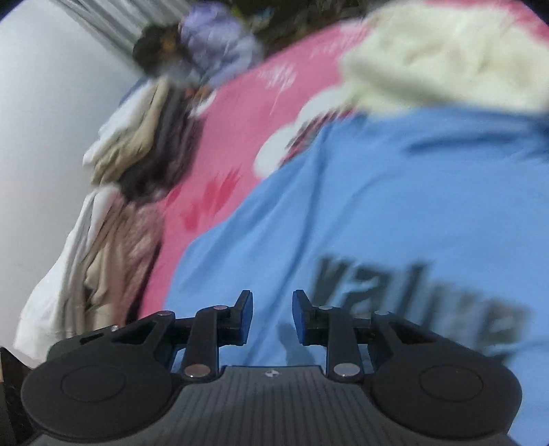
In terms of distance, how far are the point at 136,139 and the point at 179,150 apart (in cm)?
11.6

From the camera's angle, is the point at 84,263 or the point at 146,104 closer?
the point at 84,263

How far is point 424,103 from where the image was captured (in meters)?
0.212

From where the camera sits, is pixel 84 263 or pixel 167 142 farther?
pixel 167 142

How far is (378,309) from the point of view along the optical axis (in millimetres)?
166

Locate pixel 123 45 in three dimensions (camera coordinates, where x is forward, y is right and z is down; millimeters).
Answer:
(1065, -939, -1200)

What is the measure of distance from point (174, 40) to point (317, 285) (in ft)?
3.741

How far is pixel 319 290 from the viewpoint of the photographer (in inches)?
7.98

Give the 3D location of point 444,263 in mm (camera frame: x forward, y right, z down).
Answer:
(151, 121, 19)

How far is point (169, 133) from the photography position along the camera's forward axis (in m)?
0.450

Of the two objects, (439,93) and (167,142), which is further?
(167,142)

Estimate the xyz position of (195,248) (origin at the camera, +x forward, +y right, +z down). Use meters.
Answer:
(0.312, -0.097, 0.015)

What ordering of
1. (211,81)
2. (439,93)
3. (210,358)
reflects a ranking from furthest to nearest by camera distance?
(211,81) → (439,93) → (210,358)

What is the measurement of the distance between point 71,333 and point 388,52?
590 mm

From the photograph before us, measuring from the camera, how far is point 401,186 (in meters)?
0.203

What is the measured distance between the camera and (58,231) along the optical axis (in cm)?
95.5

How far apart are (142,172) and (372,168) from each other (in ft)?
1.357

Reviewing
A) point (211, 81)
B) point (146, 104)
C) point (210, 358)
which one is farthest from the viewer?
point (211, 81)

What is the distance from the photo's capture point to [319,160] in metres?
0.272

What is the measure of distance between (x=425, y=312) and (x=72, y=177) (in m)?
1.532

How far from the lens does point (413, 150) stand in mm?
210

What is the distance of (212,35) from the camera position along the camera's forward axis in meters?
0.762

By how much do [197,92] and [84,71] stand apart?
3.234 feet
